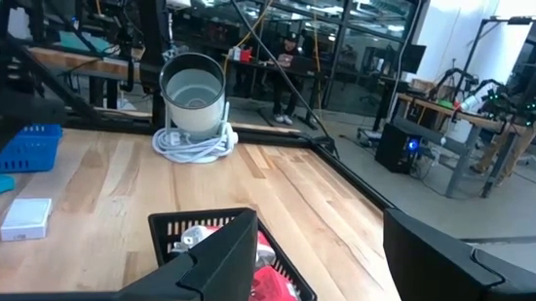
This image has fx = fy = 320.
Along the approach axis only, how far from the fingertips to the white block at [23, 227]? Approximately 18.6 cm.
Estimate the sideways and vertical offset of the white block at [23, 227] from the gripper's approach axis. Go 29.1 cm to the left and 10.7 cm down.
